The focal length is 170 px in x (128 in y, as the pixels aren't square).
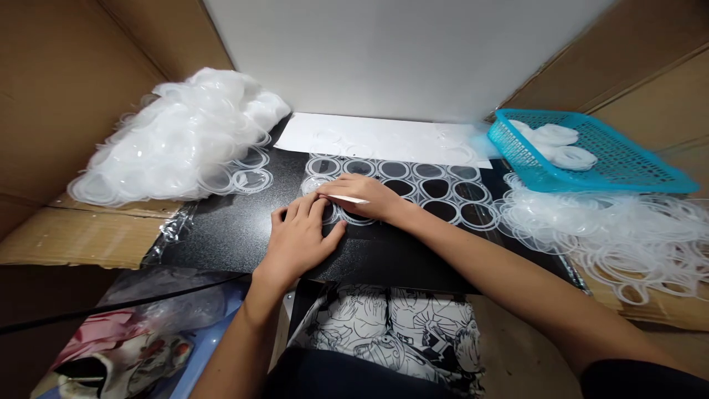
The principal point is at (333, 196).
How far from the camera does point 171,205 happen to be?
0.295 metres

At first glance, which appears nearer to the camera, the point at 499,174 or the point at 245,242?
the point at 245,242

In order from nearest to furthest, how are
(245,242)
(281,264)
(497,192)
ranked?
(281,264), (245,242), (497,192)

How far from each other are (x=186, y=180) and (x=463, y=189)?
477 mm

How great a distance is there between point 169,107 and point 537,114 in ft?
2.421

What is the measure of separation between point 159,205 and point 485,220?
0.559 metres

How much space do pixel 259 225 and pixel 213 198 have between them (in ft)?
0.374

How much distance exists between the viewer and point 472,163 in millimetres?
372

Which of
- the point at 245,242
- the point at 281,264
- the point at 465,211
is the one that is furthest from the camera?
the point at 465,211

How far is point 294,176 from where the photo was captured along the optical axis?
34.3 cm

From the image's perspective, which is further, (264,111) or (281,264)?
(264,111)

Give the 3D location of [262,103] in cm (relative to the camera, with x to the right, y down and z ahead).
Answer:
(-15.9, -27.8, 38.9)

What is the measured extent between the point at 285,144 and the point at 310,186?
158 mm

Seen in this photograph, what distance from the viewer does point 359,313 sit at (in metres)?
0.328

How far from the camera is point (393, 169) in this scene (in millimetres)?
359

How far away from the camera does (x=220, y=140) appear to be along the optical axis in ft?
0.969

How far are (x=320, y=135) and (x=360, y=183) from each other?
248mm

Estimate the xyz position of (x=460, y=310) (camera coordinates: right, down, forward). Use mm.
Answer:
(217, 260, 296)

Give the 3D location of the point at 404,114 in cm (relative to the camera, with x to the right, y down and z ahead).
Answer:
(17.8, -27.3, 43.4)

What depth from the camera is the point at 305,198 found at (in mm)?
272

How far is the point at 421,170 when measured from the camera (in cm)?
36.0

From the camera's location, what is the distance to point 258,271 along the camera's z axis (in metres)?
0.211

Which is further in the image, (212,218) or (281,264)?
(212,218)
